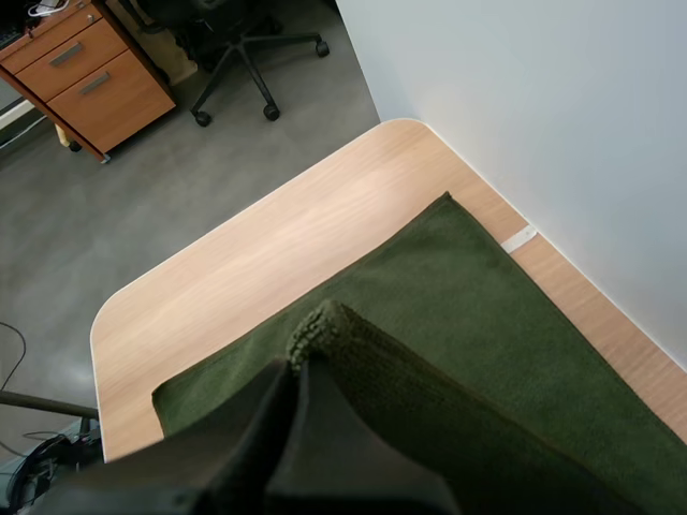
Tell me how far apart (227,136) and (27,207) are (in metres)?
1.113

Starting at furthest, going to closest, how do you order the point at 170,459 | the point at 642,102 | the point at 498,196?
the point at 498,196, the point at 642,102, the point at 170,459

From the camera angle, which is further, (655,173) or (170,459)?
(655,173)

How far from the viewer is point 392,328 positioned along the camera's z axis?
1.168 ft

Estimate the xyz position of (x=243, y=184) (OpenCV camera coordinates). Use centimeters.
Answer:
(-39.3, -28.8, 155.8)

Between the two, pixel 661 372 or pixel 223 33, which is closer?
pixel 661 372

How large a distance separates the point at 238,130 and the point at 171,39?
66.2 cm

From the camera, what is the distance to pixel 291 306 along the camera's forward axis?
0.404 m

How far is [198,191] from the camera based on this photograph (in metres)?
1.626

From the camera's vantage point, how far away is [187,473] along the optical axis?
0.168ft

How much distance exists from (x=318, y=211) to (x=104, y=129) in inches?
71.13

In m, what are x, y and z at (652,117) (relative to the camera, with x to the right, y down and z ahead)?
(0.133, -0.063, 0.181)

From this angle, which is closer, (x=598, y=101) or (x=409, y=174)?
(x=598, y=101)

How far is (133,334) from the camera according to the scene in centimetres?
45.5

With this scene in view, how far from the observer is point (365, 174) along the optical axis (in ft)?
1.496

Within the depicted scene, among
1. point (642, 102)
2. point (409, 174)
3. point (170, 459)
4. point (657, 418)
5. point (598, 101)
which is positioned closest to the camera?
point (170, 459)

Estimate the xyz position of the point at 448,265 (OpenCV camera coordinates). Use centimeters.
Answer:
(8.8, 0.4, 36.8)

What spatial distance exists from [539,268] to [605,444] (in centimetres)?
13.7

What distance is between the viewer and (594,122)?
0.216 meters

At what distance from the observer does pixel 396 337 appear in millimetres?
352

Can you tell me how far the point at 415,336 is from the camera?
347 mm

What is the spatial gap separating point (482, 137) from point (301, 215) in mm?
204

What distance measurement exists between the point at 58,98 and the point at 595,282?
6.614ft
